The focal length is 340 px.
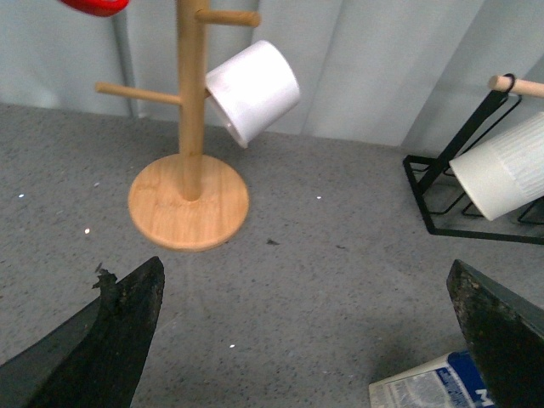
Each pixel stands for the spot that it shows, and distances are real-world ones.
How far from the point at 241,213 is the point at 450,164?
245 millimetres

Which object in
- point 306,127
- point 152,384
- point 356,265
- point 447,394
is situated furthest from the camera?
point 306,127

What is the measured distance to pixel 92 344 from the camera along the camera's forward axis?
68 mm

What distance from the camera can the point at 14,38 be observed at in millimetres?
369

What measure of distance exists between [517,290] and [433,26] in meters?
0.325

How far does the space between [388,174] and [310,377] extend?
1.000 ft

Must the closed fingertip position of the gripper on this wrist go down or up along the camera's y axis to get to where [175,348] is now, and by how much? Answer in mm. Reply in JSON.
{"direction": "down", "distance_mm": 98}

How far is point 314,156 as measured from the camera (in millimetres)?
477

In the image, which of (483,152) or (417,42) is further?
(417,42)

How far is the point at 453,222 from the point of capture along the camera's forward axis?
1.461 feet

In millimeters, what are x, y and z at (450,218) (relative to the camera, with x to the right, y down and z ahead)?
(238, 13, 447)

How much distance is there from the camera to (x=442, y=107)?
50.8cm

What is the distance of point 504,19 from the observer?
1.334ft

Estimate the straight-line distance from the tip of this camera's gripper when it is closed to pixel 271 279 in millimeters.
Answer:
251

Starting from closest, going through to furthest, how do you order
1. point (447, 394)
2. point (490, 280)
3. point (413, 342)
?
point (490, 280)
point (447, 394)
point (413, 342)

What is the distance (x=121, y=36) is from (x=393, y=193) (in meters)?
0.388

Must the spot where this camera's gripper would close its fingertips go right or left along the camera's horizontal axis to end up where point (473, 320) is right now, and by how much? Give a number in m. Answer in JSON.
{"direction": "right", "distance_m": 0.044}

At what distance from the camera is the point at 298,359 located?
303 millimetres

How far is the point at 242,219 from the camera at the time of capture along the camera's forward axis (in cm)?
37.3

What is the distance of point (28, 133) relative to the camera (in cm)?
40.0

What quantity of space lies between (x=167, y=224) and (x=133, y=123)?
0.582ft

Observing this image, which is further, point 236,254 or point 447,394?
point 236,254

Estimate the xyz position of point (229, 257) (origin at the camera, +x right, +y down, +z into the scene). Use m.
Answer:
(-0.043, 0.051, 0.353)

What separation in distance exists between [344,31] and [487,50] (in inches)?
7.96

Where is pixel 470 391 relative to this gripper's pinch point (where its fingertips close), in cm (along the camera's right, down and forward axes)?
(10.9, 8.7, 9.7)

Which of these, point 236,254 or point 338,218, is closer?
point 236,254

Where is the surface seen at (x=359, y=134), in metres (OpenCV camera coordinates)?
(0.132, -0.112, 0.513)
